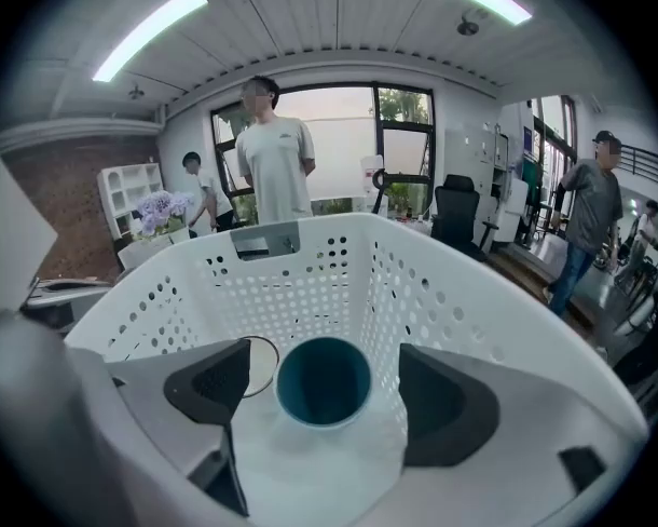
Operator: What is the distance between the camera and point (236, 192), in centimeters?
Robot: 248.8cm
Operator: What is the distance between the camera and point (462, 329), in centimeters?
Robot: 8.0cm
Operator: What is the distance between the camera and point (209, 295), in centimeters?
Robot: 13.9cm
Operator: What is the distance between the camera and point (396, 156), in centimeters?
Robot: 217.4cm
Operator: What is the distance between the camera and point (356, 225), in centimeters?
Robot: 18.9cm
